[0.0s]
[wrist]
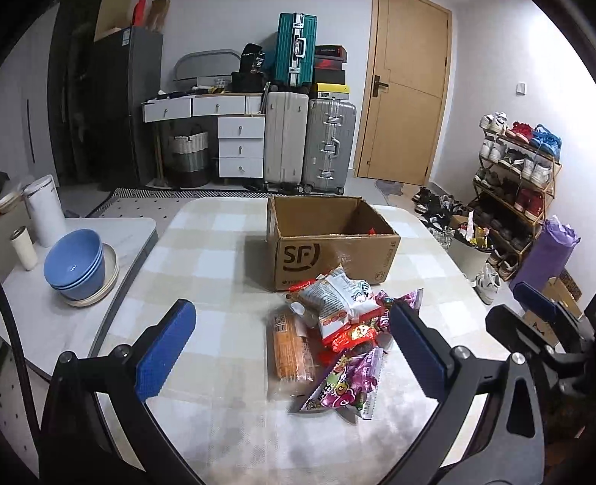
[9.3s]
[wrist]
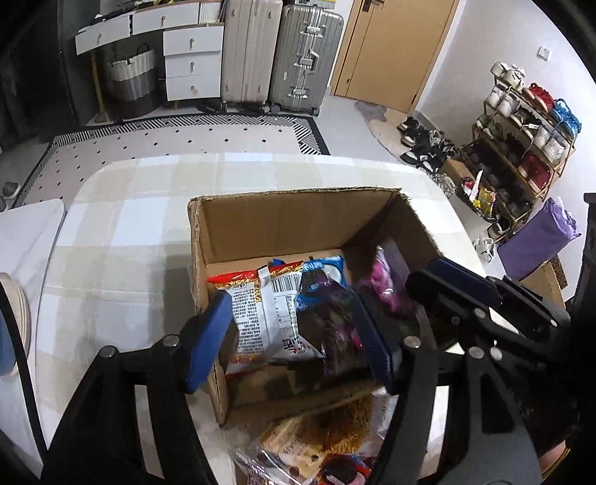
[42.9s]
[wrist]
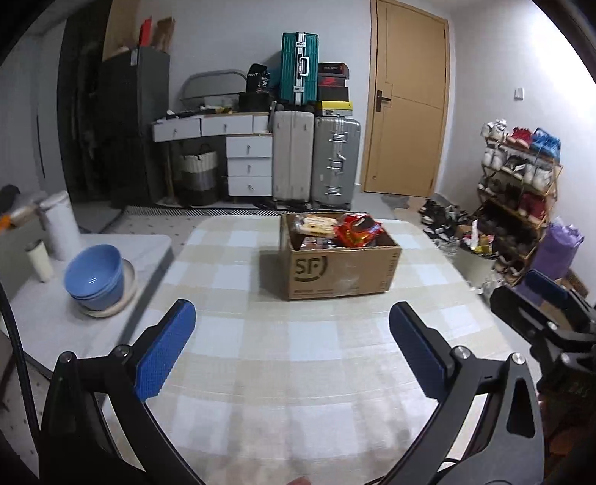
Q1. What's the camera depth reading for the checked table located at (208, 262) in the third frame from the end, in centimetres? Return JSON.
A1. {"value_cm": 47.1}

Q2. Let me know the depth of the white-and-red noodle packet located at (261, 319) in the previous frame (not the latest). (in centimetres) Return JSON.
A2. {"value_cm": 18.6}

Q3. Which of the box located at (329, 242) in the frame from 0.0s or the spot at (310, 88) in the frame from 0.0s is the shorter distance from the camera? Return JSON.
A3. {"value": "box located at (329, 242) in the frame from 0.0s"}

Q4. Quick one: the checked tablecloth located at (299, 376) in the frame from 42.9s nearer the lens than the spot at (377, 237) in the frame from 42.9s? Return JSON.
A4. {"value": true}

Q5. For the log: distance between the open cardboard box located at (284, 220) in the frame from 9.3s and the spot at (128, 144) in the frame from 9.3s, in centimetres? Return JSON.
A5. {"value_cm": 151.3}

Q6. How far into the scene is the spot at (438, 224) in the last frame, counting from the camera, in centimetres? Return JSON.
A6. {"value_cm": 192.5}

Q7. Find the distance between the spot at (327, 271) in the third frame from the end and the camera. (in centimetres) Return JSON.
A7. {"value_cm": 40.3}

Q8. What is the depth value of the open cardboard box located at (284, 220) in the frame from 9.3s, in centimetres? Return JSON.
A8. {"value_cm": 22.3}

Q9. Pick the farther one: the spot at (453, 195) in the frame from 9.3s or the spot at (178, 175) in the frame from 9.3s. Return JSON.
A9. {"value": "spot at (453, 195) in the frame from 9.3s"}

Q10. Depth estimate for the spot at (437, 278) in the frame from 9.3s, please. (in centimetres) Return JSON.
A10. {"value_cm": 10.8}

